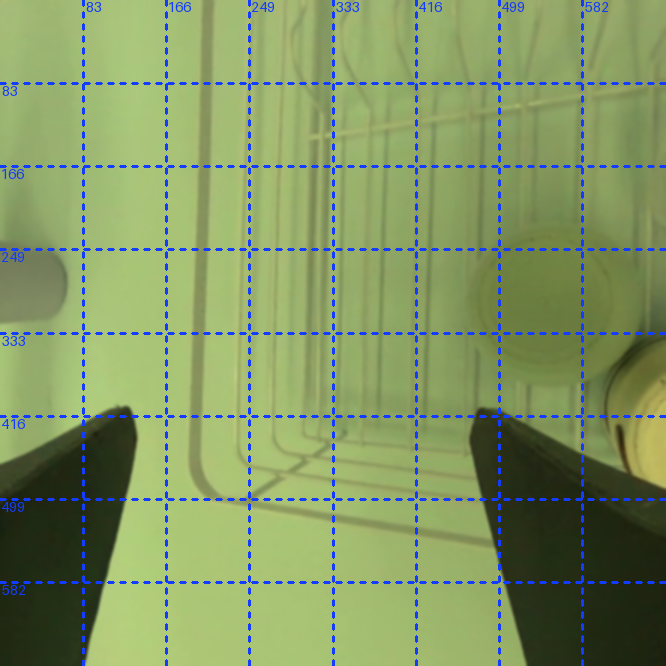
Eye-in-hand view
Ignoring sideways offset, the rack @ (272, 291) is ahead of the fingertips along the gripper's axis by 20.9 cm.
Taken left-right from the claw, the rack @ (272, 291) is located 2.3 cm left.
